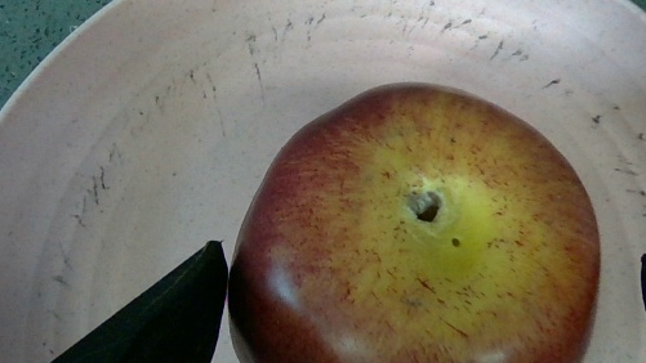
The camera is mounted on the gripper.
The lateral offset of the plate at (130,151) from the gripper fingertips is nine centimetres left.
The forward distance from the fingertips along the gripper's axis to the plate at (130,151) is seven centimetres.
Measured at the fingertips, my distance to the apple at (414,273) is two centimetres.
